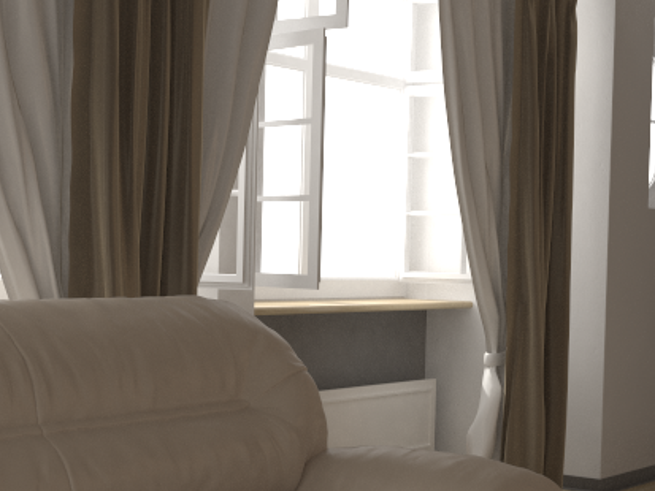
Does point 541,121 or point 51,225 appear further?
point 541,121

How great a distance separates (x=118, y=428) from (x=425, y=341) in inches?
154

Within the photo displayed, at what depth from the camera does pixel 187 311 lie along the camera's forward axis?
319 centimetres

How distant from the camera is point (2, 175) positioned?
359cm

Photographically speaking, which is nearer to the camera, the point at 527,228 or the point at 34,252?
the point at 34,252

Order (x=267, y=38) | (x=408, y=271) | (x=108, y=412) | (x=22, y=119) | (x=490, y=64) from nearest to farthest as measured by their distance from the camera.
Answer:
1. (x=108, y=412)
2. (x=22, y=119)
3. (x=267, y=38)
4. (x=490, y=64)
5. (x=408, y=271)

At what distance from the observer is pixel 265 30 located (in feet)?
14.4

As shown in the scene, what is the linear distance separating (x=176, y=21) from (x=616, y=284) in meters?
2.84

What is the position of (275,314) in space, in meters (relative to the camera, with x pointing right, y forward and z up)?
(-0.20, 5.27, -0.26)

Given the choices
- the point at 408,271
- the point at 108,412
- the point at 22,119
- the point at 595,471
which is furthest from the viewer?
the point at 408,271

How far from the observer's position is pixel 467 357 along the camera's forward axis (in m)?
6.46

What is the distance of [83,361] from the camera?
109 inches

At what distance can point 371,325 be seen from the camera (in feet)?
20.4

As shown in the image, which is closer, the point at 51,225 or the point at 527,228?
the point at 51,225

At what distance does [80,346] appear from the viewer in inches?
110

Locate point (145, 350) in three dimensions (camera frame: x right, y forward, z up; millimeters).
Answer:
(-382, 2930, -221)

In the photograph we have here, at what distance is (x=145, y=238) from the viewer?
3.94 metres

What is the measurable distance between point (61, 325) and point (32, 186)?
882 millimetres

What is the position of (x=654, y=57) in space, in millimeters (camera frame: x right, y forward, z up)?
(1600, 6979, 919)

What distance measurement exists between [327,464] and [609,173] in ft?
10.6

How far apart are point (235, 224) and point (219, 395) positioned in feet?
6.05

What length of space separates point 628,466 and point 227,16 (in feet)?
10.2

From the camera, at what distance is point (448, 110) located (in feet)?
17.6
